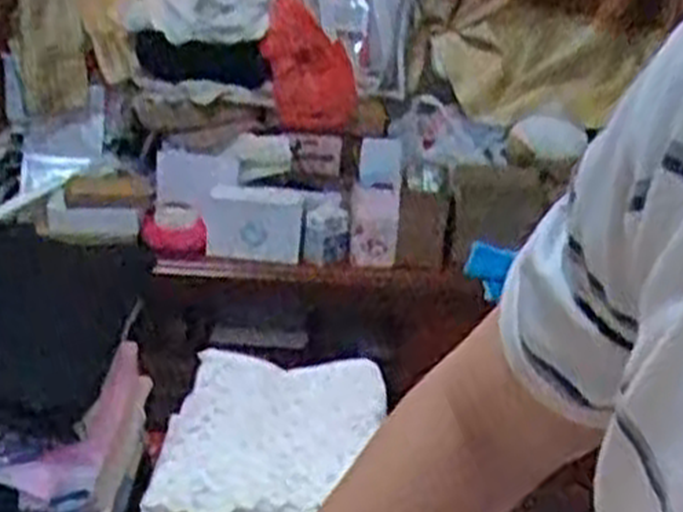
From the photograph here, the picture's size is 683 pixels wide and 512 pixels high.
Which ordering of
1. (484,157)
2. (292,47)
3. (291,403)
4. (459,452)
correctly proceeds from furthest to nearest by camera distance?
(484,157)
(292,47)
(291,403)
(459,452)

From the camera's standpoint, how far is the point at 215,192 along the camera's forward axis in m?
1.809

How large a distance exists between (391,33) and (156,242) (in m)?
0.578

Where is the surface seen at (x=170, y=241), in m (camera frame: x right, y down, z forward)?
(-0.288, -0.024, 1.817)

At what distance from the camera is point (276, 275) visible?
5.978ft

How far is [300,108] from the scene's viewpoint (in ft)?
6.024

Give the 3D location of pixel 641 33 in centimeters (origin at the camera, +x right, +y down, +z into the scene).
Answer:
(53.5, -39.7, 194.2)

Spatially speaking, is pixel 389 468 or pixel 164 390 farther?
pixel 164 390

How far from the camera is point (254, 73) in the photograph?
1.879 m

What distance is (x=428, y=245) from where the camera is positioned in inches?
72.74

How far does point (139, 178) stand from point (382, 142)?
426 millimetres

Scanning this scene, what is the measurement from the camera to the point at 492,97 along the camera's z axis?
195.9cm

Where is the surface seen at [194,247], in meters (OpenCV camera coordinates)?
(-0.247, -0.015, 1.821)

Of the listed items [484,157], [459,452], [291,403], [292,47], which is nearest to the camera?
[459,452]

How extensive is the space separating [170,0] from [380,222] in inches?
21.44

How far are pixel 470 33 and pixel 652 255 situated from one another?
1703 millimetres

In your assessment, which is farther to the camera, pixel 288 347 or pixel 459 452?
pixel 288 347

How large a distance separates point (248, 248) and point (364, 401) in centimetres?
66.7

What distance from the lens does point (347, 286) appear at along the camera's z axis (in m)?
1.787

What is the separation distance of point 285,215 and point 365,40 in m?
0.378

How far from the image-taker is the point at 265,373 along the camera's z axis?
125.9 cm

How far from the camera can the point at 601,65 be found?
77.06 inches

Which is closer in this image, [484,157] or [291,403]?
[291,403]
